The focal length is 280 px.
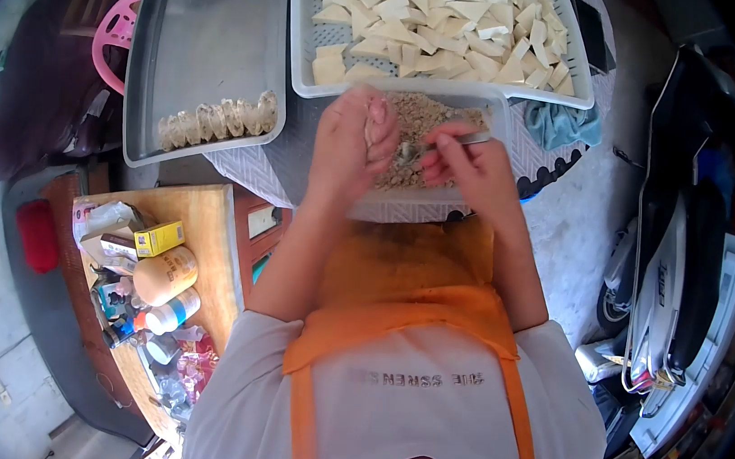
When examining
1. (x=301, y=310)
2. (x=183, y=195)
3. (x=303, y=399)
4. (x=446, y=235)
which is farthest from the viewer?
(x=183, y=195)

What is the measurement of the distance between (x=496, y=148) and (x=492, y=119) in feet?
0.355

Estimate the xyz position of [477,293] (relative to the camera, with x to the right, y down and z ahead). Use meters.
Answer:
(0.135, 0.077, 0.313)

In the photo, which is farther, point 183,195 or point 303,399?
point 183,195

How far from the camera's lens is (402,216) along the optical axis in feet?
1.315

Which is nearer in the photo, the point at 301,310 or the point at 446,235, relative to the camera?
the point at 301,310

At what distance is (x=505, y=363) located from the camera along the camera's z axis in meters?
0.208

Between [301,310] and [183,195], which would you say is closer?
[301,310]

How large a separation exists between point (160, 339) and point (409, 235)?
73.7 cm

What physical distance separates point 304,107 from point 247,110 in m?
0.083

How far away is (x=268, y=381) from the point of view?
193 millimetres

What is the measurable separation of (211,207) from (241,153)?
9.29 inches

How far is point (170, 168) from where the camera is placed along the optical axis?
1.124m

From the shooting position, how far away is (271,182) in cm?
39.8

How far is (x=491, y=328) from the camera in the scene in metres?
0.246

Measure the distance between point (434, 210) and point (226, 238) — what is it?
1.497 feet

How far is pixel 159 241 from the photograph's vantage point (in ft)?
1.536

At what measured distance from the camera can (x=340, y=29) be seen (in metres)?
0.332

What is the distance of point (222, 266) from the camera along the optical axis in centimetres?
58.3

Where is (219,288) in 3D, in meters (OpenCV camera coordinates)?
(-0.358, 0.144, 0.595)

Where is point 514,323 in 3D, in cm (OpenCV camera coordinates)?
(19.1, 11.9, 30.7)

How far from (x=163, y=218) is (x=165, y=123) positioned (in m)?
0.342

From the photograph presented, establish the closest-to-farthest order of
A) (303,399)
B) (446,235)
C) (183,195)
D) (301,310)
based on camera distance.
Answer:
(303,399)
(301,310)
(446,235)
(183,195)
